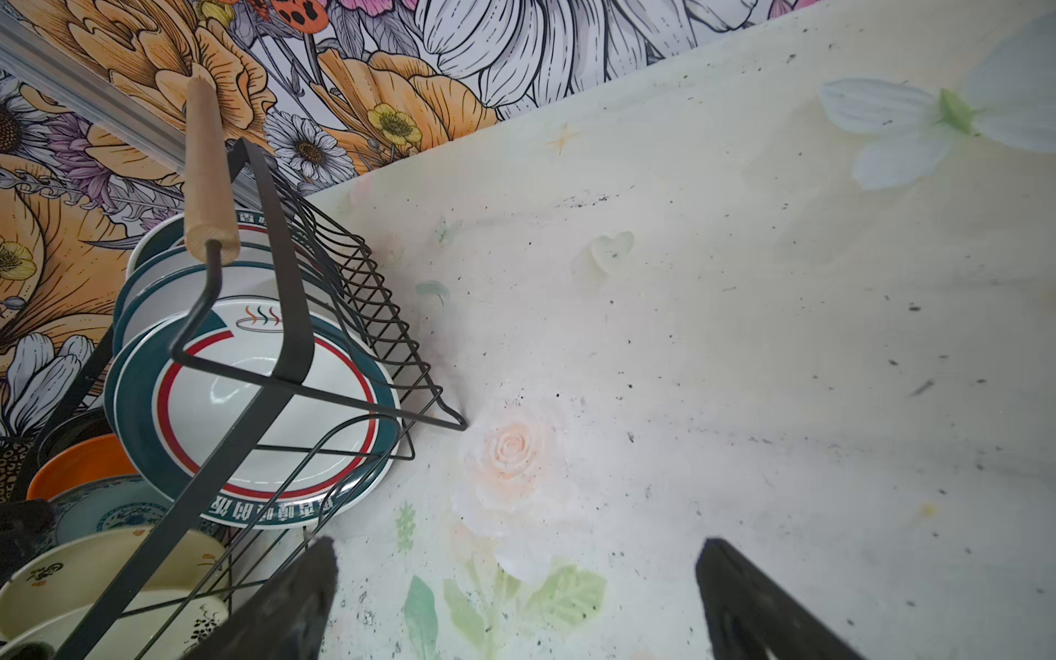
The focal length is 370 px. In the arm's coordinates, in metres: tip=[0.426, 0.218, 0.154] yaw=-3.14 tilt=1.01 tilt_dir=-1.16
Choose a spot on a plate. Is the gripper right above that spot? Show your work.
Plate: pixel (174, 406)
Spot straight below the gripper: (649, 541)
Error right in the picture ≈ -0.287 m
Error up in the picture ≈ 0.082 m
Picture right, in the arm's axes = (cos(yaw), sin(yaw)) = (cos(-3.14), sin(-3.14)) = (-1.000, -0.002)
Picture up, in the arm's axes = (-sin(yaw), cos(yaw)) = (0.002, -1.000)
Move = error right × picture right + error up × picture up = -0.287 × (-1.000, -0.002) + 0.082 × (0.002, -1.000) = (0.287, -0.081) m
New position = tip + move = (0.426, 0.218) + (0.287, -0.081) = (0.713, 0.137) m
Length of the move = √(0.287² + (-0.081)²) = 0.298 m
Lined up (within 0.02 m)? 0.298 ≥ 0.02, so no
